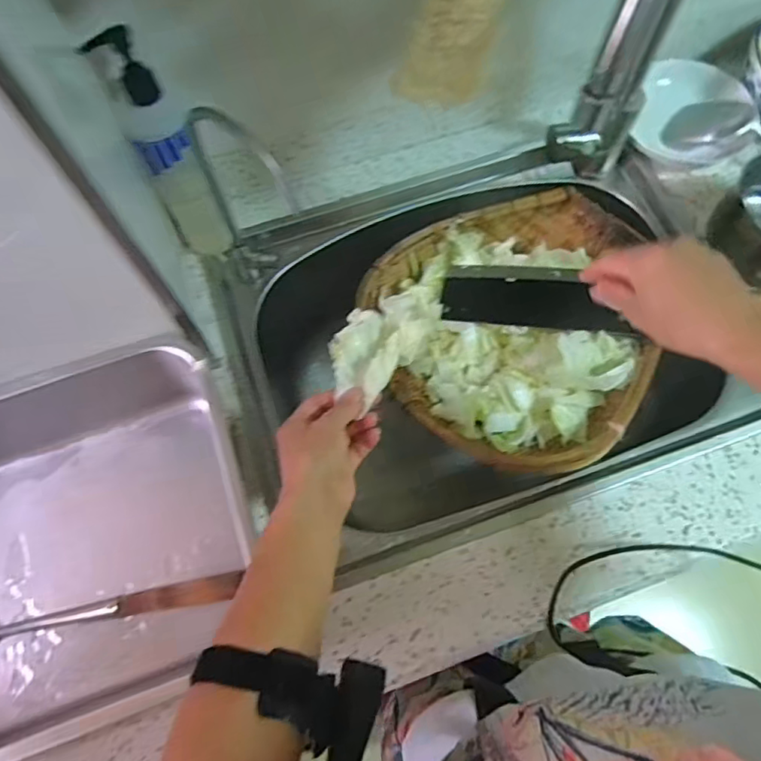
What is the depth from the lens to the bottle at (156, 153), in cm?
55.6
